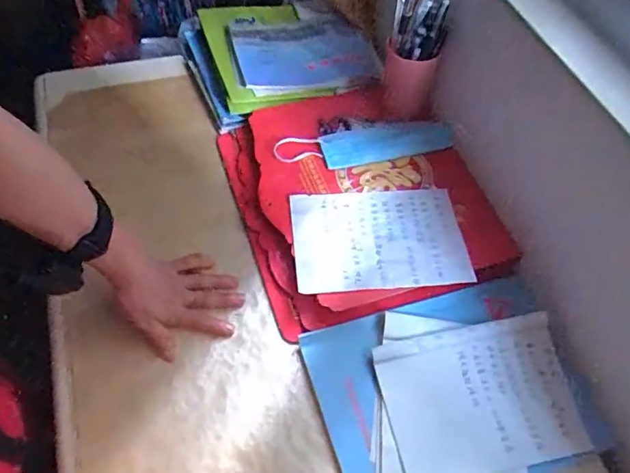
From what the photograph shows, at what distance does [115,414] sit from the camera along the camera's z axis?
507 mm

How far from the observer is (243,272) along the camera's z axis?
23.82 inches

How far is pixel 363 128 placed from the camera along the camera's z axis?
0.698m

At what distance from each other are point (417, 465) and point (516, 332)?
18.5 cm

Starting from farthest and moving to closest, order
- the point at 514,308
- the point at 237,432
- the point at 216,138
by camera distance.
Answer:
the point at 216,138 > the point at 514,308 > the point at 237,432

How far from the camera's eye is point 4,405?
1.481 ft

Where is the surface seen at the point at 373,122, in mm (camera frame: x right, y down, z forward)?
(83, -162, 711)

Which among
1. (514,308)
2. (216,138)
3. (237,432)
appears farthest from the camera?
(216,138)

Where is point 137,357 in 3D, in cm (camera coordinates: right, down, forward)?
(-18.9, 13.0, 53.6)

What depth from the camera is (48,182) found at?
0.388m

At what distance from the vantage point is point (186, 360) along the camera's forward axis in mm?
540

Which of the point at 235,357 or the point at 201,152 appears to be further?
the point at 201,152

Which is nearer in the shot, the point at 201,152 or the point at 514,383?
the point at 514,383

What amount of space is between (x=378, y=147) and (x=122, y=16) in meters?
0.721

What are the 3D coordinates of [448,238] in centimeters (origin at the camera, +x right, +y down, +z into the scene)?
(16.1, 0.3, 60.4)

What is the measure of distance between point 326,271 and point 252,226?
0.123 m

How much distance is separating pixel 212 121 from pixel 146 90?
5.71 inches

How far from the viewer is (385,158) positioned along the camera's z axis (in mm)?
676

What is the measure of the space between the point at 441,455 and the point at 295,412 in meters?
0.152

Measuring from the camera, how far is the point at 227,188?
0.694 meters

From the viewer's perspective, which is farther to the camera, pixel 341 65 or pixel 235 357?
pixel 341 65

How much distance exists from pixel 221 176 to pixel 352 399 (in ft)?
1.181

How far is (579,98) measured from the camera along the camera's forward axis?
1.678 feet
